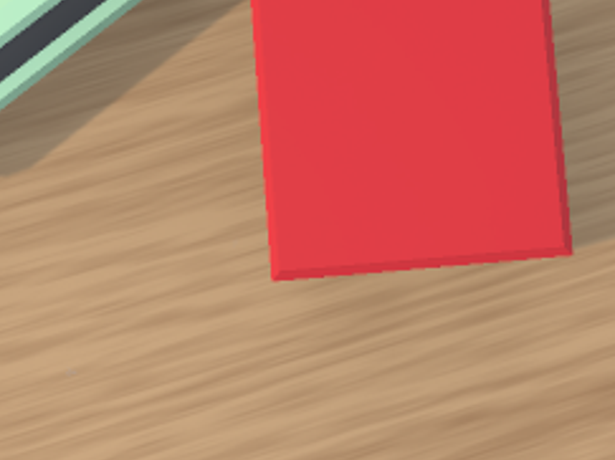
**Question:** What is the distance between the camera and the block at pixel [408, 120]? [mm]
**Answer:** 176 mm

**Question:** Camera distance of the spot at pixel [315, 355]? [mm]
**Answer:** 217 mm

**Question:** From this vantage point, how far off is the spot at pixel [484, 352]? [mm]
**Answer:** 215 mm

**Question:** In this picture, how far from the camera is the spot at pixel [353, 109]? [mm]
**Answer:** 176 mm

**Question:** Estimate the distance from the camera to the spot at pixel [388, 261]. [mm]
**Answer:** 176 mm

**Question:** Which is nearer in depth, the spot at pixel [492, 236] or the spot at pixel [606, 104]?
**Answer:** The spot at pixel [492, 236]

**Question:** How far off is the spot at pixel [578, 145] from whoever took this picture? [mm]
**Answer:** 215 mm

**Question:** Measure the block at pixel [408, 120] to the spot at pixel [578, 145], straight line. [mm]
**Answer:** 50 mm

